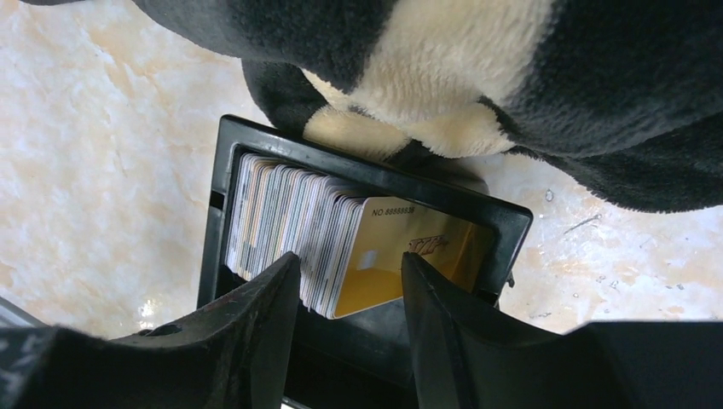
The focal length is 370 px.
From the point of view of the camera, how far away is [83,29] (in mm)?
241

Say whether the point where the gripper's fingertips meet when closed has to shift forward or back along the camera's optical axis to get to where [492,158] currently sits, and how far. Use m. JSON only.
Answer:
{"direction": "forward", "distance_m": 0.041}

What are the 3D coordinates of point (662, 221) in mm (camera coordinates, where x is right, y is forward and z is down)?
(145, 176, 7)

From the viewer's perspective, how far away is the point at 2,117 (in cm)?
28.3

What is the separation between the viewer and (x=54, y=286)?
0.319 meters

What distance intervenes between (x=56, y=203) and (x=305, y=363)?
0.238 m

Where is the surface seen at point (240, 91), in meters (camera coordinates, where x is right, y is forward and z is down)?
(-0.073, 0.221, -0.069)

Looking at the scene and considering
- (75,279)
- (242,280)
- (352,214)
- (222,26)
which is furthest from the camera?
(75,279)

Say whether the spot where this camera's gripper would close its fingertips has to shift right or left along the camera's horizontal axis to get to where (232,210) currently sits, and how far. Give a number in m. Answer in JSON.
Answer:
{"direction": "left", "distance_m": 0.050}

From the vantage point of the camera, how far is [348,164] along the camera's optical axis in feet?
0.444

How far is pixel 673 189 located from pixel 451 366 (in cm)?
8.7

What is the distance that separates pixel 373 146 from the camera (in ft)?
0.444

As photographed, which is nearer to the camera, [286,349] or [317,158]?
[286,349]

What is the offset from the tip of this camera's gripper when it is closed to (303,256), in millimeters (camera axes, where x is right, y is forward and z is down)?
(-20, 1, 0)

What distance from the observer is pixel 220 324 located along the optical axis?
0.253 feet

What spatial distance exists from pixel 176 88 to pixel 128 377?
23.1 centimetres

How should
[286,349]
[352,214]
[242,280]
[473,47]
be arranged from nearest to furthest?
[473,47] < [286,349] < [352,214] < [242,280]

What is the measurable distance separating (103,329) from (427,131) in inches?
13.35

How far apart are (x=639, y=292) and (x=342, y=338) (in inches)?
6.67

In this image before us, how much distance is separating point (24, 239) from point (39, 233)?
0.022 meters

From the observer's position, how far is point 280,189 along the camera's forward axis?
14.4 cm

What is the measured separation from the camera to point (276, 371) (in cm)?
10.3

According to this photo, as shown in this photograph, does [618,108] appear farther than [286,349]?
No

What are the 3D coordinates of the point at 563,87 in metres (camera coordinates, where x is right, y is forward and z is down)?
(0.031, 0.056, -0.018)

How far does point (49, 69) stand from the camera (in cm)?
25.8

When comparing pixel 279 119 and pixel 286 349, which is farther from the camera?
pixel 279 119

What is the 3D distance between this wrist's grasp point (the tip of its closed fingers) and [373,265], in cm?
1.0
